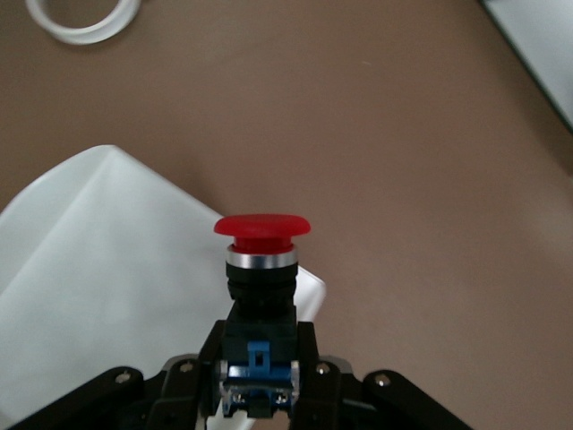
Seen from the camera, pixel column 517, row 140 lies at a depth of 472 millimeters.
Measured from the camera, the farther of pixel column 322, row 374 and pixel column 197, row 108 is pixel column 197, row 108.
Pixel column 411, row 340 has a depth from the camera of 439 millimeters.
